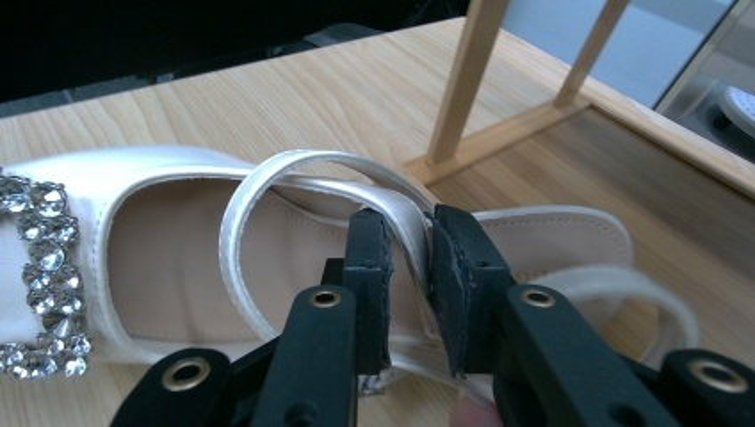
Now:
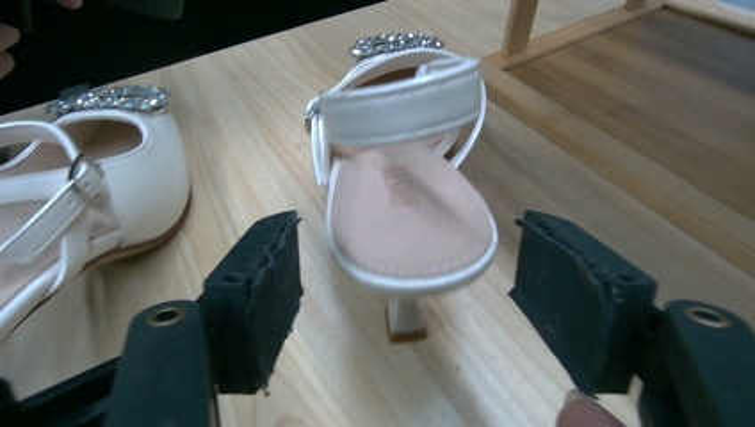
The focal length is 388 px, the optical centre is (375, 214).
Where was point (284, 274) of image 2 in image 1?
on the gripper
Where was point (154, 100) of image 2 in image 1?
out of view
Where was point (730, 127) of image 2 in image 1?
[675, 289]
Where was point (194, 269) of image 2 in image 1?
out of view
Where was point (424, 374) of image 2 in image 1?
out of view
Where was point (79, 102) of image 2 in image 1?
out of view
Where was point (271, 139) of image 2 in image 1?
hidden
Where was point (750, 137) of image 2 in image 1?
[696, 307]
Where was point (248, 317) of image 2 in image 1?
on the gripper
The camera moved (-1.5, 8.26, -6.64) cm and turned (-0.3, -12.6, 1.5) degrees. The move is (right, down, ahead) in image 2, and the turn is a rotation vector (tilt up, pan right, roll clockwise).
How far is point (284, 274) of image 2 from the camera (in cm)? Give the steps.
In image 1: it moves with the camera, so can't triangulate
Depth by eye ≈ 8.4 cm
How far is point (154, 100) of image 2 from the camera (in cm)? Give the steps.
In image 1: out of view, so can't triangulate
Depth by eye ≈ 21.6 cm
